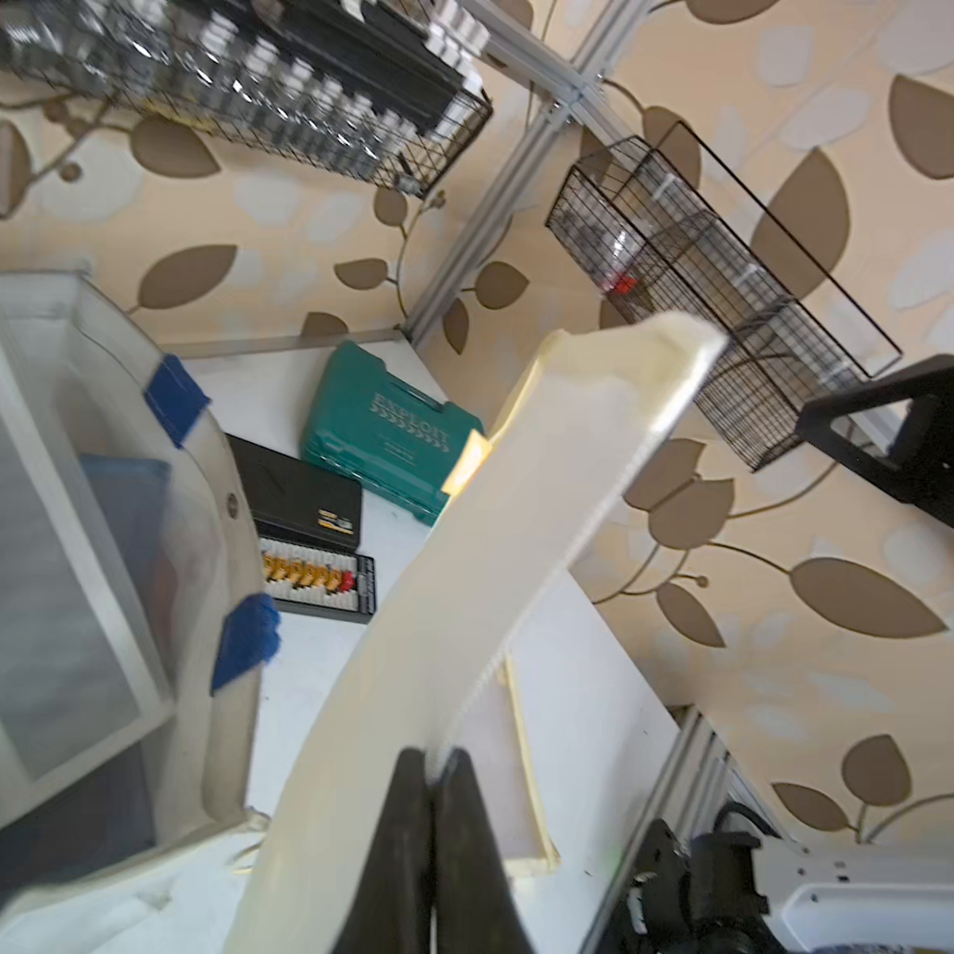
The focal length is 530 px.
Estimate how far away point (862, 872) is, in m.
0.407
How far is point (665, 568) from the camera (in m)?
0.777
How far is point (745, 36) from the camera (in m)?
0.588
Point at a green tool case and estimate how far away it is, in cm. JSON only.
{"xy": [381, 435], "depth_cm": 64.3}
